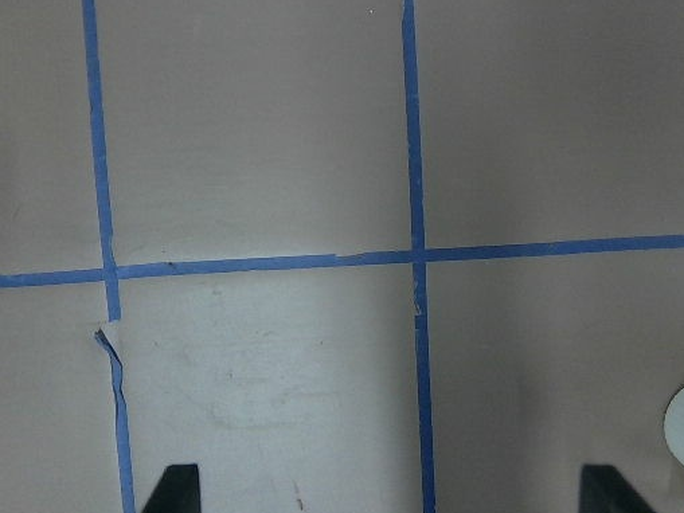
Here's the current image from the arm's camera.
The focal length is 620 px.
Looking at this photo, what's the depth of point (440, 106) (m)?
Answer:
Around 0.47 m.
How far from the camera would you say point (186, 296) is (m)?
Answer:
Around 0.49 m.
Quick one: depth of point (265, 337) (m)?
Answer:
Around 0.49 m.
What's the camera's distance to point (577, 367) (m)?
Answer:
Around 0.49 m.
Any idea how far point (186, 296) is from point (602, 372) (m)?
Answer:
Around 0.33 m.
